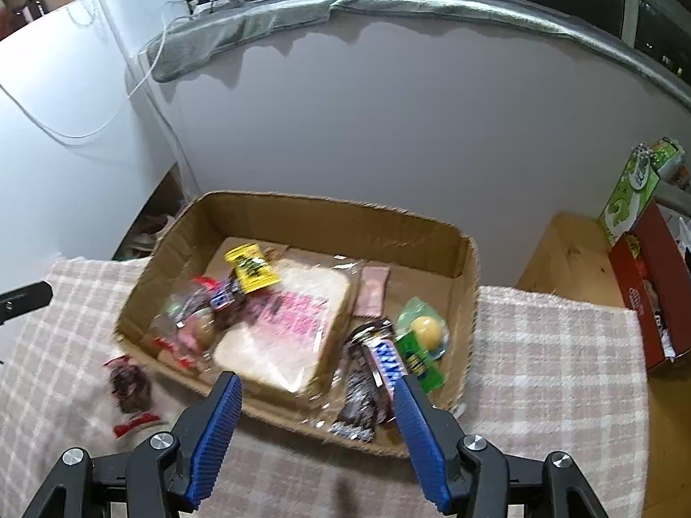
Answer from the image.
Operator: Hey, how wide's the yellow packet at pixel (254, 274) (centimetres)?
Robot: Approx. 2.7 centimetres.
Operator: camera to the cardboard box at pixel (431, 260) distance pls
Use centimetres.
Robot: Approx. 25.8 centimetres.
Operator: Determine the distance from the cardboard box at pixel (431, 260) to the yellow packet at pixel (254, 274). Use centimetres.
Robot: Approx. 14.8 centimetres.
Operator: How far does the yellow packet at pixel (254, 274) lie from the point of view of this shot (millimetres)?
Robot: Approx. 246 millimetres.
